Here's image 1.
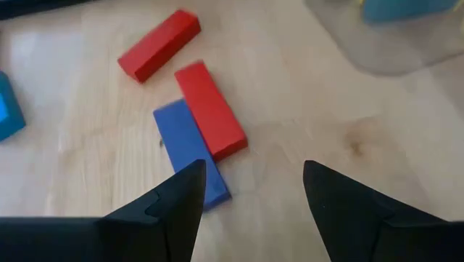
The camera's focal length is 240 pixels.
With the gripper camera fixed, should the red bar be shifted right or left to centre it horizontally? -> right
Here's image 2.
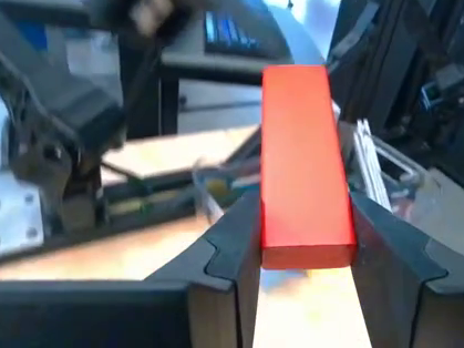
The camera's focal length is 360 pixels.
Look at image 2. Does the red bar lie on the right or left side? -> right
